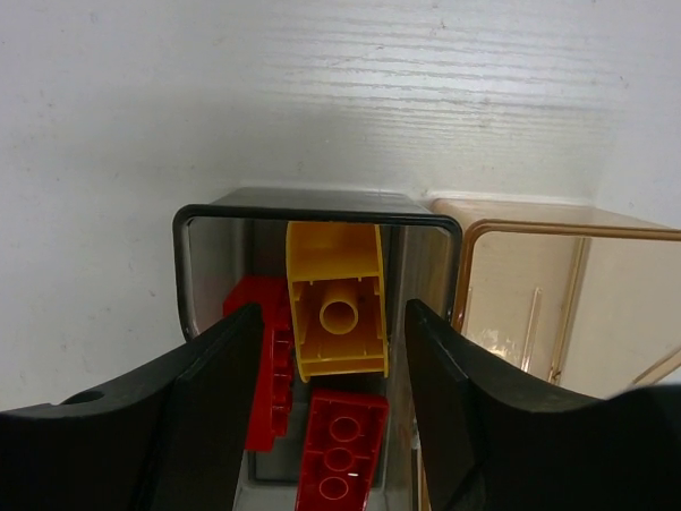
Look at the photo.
the amber container at (575, 307) z distance from camera (cm)	20
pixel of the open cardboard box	not found
viewer distance to the spot at (323, 170) (cm)	18
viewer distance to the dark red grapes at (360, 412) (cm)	not in frame
the spot at (323, 81) range from camera (cm)	17
